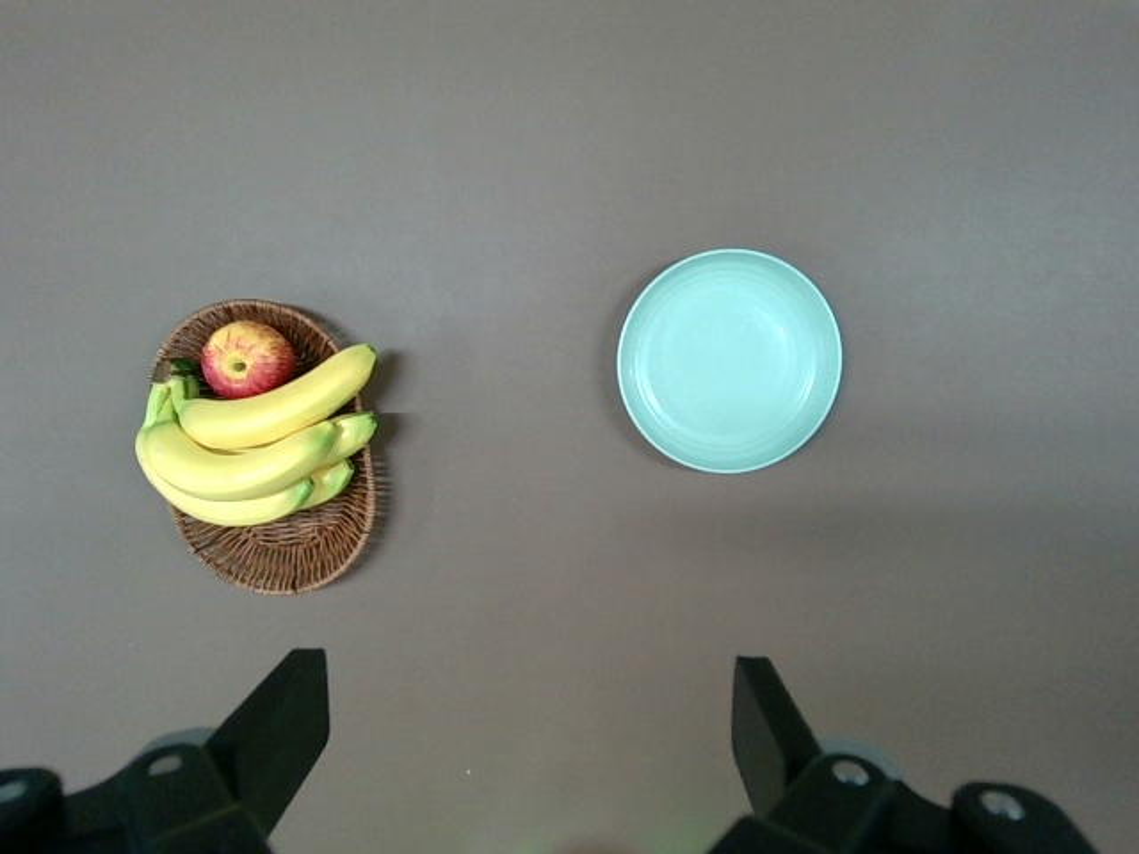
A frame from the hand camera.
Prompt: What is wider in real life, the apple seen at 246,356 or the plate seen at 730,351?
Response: the plate

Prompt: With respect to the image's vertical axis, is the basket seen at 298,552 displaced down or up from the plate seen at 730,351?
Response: down

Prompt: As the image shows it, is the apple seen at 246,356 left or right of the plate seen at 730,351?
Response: left

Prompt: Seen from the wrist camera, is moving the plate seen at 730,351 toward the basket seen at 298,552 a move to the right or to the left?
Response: left

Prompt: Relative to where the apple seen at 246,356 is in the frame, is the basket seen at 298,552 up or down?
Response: down

